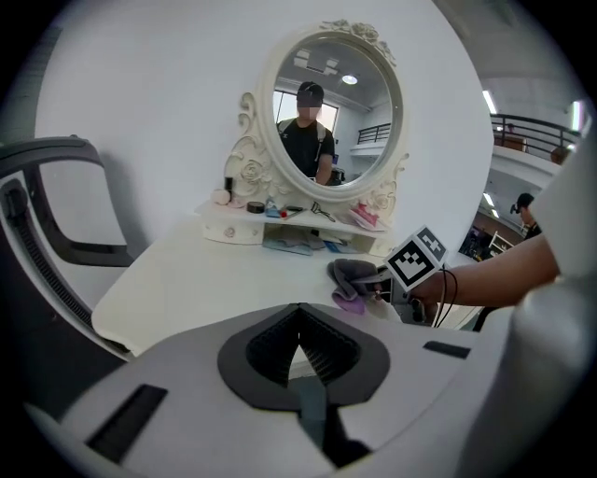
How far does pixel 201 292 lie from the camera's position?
22.1cm

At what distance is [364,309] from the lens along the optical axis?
266 mm

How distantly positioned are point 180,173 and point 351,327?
593 mm

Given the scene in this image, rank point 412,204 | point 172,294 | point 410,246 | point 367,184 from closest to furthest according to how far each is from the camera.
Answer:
point 410,246
point 172,294
point 367,184
point 412,204

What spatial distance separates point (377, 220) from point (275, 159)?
41.1 cm

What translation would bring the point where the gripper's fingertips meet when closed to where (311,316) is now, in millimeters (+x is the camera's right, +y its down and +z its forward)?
(1, -1, -23)

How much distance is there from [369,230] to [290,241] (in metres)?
0.265

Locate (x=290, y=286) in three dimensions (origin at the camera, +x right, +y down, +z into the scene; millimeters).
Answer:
(-15, 104, 292)

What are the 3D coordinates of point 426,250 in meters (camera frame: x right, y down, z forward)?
(0.176, 0.018, 0.152)

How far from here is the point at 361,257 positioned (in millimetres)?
466

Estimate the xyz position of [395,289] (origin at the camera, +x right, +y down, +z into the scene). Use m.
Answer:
(0.163, 0.086, 0.197)

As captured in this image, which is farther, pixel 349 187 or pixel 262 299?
pixel 349 187

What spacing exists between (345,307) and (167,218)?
2.198ft

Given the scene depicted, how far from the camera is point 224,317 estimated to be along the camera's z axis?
19.6 cm

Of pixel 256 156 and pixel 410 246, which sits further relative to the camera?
pixel 256 156

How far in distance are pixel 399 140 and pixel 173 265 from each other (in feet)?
2.605

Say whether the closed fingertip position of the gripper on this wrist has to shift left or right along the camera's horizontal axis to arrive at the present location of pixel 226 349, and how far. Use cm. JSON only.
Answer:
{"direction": "left", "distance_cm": 4.1}

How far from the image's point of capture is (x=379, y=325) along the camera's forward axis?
69 mm

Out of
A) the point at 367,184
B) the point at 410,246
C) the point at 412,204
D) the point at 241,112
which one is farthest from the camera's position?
the point at 412,204

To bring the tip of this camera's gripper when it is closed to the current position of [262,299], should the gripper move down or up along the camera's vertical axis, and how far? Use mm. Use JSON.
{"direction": "down", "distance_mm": 62}

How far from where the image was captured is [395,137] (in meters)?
0.403

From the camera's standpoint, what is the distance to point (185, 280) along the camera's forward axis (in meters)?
0.230

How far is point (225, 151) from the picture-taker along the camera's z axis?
1.236 feet

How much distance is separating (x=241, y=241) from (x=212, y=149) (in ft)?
1.027

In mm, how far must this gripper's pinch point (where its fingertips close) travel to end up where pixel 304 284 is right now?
202

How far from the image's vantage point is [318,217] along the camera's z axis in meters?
0.440
